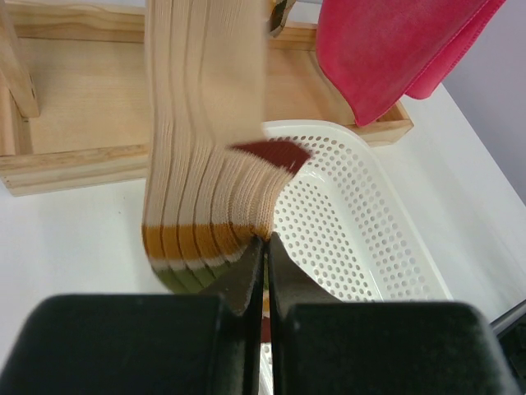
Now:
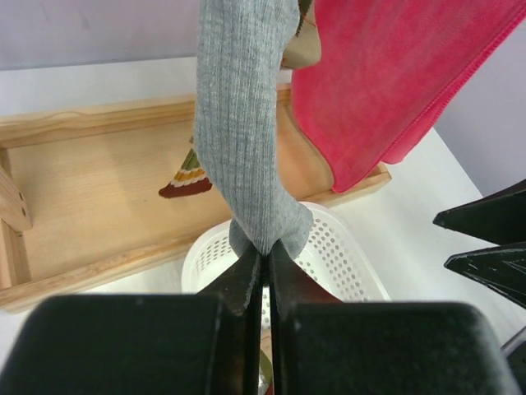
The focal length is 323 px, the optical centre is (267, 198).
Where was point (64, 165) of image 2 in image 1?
[78, 64]
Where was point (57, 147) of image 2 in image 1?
[72, 46]
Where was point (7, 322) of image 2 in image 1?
[6, 206]
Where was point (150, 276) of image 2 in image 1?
hidden
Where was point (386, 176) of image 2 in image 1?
[408, 123]
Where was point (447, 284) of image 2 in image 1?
[462, 240]
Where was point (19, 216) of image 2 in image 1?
[28, 92]
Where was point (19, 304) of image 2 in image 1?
[22, 176]
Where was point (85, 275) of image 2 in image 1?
[95, 157]
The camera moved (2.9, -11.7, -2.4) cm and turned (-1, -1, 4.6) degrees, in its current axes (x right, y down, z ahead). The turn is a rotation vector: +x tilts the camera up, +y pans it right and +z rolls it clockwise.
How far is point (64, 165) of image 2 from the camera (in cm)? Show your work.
Match in image 1: (78, 64)
Lens distortion: small
Without the rotation = (78, 64) rotated by (1, 1, -4.6) degrees = (74, 74)
Disparity in y = 74 - 165 = -91 px
Pixels from centre = 74 - 198 = -124 px
Depth = (focal length · move down - pixels from centre · move ahead) / disparity = (323 · (-11.7) - (-124) · (-2.4)) / (-91) = (-3779.1 - 297.6) / (-91) = -4076.7 / (-91) = 44.8 cm
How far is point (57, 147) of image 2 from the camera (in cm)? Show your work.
Match in image 1: (72, 46)
Lens distortion: small
Without the rotation = (72, 46) rotated by (1, 1, -4.6) degrees = (66, 57)
Disparity in y = 57 - 147 = -90 px
Pixels from centre = 57 - 198 = -141 px
Depth = (focal length · move down - pixels from centre · move ahead) / disparity = (323 · (-11.7) - (-141) · (-2.4)) / (-90) = (-3779.1 - 338.4) / (-90) = -4117.5 / (-90) = 45.8 cm
